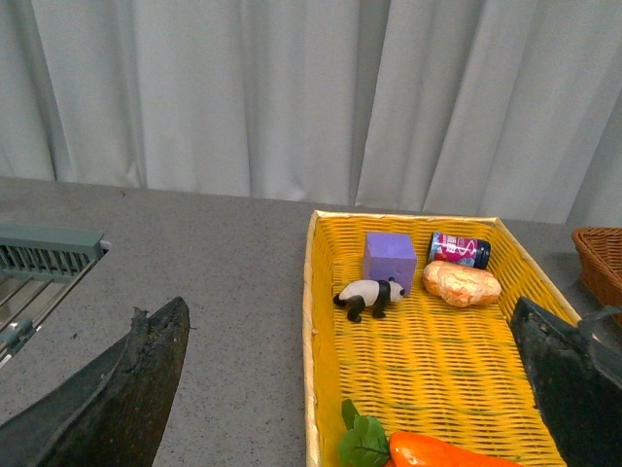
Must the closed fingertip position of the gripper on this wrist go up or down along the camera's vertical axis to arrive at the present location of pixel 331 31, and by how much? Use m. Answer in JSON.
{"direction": "up", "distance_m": 0.325}

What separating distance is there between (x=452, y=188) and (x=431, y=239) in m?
0.176

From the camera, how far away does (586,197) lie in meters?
0.698

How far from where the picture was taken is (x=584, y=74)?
0.579 meters

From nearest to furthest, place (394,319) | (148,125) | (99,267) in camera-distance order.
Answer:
(394,319) < (99,267) < (148,125)

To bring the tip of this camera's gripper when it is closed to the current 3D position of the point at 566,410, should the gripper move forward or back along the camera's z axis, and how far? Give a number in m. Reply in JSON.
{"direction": "back", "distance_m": 0.021}

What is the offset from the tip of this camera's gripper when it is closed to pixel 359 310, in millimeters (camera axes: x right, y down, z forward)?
(47, 66, 356)

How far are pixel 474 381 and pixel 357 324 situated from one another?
0.459ft

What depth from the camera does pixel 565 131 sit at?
0.623m

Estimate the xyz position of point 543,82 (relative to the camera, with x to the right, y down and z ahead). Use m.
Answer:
(0.358, -0.241, 0.590)

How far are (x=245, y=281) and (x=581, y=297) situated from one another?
0.468 metres

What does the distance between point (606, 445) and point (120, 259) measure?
593 millimetres

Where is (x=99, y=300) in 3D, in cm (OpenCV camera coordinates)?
(-26.8, 7.7, 48.9)

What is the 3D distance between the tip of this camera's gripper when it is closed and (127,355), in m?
0.053

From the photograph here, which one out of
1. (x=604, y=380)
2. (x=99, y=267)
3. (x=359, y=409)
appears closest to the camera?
(x=604, y=380)

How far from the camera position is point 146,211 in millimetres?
675

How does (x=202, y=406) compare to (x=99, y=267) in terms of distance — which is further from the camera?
(x=99, y=267)

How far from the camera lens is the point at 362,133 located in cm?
66.1

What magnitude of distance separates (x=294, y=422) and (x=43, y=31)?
26.73 inches

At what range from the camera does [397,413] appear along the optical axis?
1.208 feet

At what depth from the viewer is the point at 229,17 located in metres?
0.576

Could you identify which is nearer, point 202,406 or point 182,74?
point 202,406

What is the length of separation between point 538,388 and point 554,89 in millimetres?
655

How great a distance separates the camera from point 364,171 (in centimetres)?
67.8

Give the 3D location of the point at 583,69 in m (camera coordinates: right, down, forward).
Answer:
(0.410, -0.255, 0.576)

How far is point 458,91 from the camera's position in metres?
0.603

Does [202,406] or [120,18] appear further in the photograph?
[120,18]
